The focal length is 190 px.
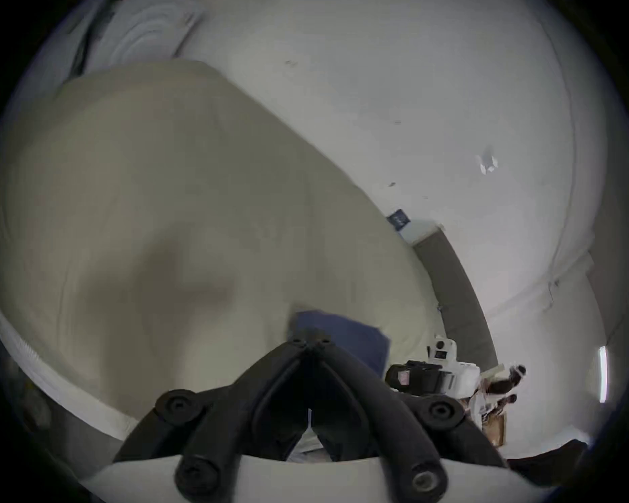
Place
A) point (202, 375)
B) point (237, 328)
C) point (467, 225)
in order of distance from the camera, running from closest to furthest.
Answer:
point (202, 375) < point (237, 328) < point (467, 225)

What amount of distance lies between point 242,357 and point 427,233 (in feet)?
5.51

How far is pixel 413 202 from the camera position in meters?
1.29

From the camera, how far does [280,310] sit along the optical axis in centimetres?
27.2

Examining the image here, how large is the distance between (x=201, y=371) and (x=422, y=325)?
868 millimetres

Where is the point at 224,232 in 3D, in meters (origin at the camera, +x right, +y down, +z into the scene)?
(-0.135, -0.029, 0.266)

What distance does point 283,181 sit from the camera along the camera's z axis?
0.47 metres

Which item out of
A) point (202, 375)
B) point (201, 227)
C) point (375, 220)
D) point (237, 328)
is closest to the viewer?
point (202, 375)

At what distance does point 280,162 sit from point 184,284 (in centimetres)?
45.1

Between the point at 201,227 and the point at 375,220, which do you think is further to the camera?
the point at 375,220

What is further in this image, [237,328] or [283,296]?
[283,296]

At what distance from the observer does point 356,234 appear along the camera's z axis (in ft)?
2.13

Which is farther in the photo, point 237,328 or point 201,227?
point 201,227

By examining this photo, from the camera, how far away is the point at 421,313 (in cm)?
80.2

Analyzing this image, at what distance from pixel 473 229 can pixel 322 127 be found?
166.9 centimetres

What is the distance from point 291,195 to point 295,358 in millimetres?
432

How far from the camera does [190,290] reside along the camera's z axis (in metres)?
0.19

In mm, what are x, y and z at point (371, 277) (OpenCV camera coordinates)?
(177, 82, 569)

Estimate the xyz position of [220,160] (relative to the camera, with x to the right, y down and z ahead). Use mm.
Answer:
(-192, -185, 329)

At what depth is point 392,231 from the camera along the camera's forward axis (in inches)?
47.60

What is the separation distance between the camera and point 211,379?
154 millimetres

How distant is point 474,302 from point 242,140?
1.43 metres

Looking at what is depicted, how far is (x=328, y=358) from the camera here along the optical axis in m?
0.08
